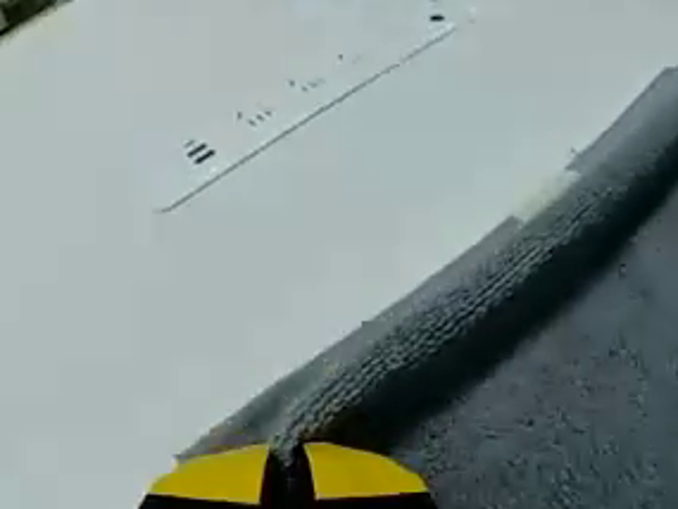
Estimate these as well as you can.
Q1. Point x=24, y=277 and point x=46, y=367: which is further from the camera? Answer in a sentence.
A1. In terms of distance to the camera, between point x=24, y=277 and point x=46, y=367 the larger belongs to point x=24, y=277.

Q2. Point x=655, y=186 or point x=279, y=44, which one's closer? Answer in a sentence.
A2. For point x=279, y=44 versus point x=655, y=186, closer to the camera is point x=655, y=186.

Q3. Depth-wise, which is further back, point x=201, y=162 or point x=624, y=208? Answer in a sentence.
A3. Measured from the camera, the farther of point x=201, y=162 and point x=624, y=208 is point x=201, y=162.

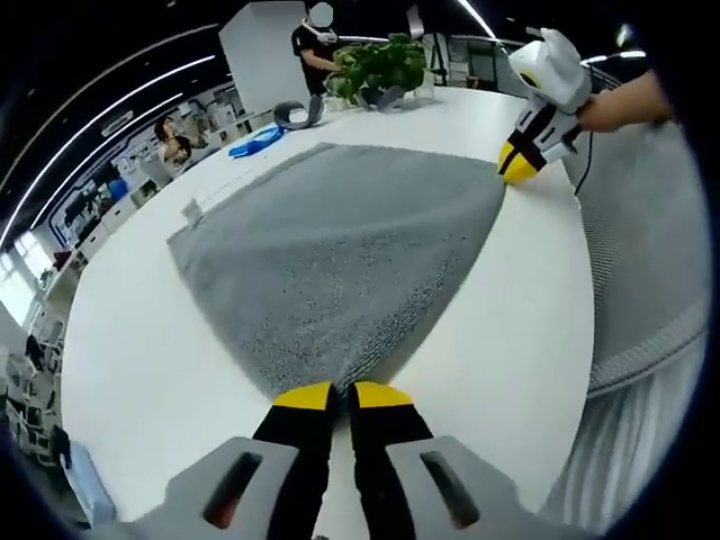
Q4. Point x=375, y=183 and point x=190, y=321: which is further from the camera? Answer in a sentence.
A4. In terms of distance to the camera, between point x=375, y=183 and point x=190, y=321 the larger belongs to point x=375, y=183.

Q5. Point x=242, y=127 or point x=296, y=71, which one's closer? Answer in a sentence.
A5. For point x=296, y=71 versus point x=242, y=127, closer to the camera is point x=296, y=71.

Q6. Depth-wise, which is further back, point x=476, y=188 or point x=459, y=150? Answer in a sentence.
A6. Measured from the camera, the farther of point x=476, y=188 and point x=459, y=150 is point x=459, y=150.

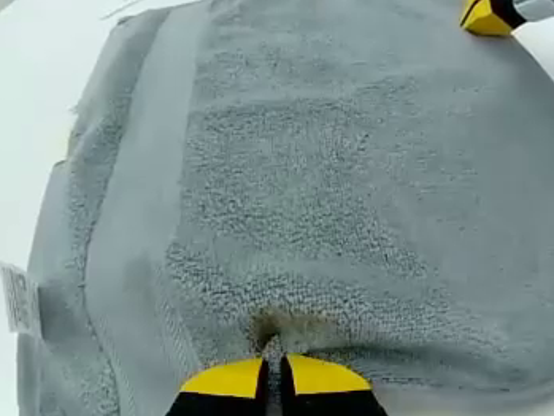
Q7. Point x=170, y=84 and point x=129, y=216: which is further from the camera? Answer in a sentence.
A7. In terms of distance to the camera, between point x=170, y=84 and point x=129, y=216 the larger belongs to point x=170, y=84.

Q8. Point x=356, y=218 or point x=96, y=61, which one's closer? Answer in a sentence.
A8. For point x=96, y=61 versus point x=356, y=218, closer to the camera is point x=356, y=218.

Q9. Depth-wise, which is further back, point x=191, y=115 or point x=200, y=280? Answer in a sentence.
A9. Measured from the camera, the farther of point x=191, y=115 and point x=200, y=280 is point x=191, y=115.

